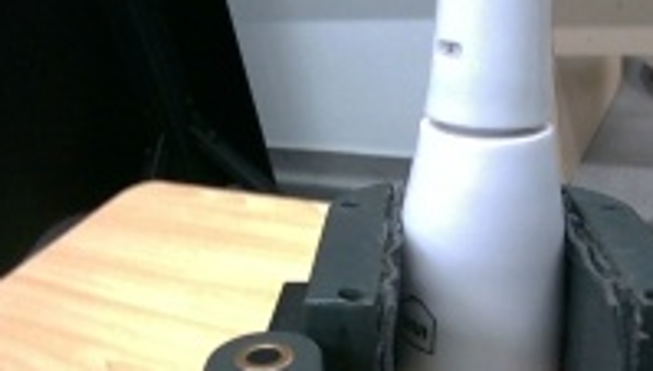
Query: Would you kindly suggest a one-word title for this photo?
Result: Grasp
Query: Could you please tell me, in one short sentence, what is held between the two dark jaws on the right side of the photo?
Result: It is a smooth white object, shaped like a bottle, that narrows towards the top.
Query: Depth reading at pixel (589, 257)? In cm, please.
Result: Roughly 8.4 cm
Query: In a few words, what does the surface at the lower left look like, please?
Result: A light wood-grain tabletop.
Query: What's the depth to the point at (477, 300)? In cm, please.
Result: Roughly 8.7 cm
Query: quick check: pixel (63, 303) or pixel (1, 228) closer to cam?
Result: Pixel (63, 303)
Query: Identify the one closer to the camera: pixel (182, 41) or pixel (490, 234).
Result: Pixel (490, 234)
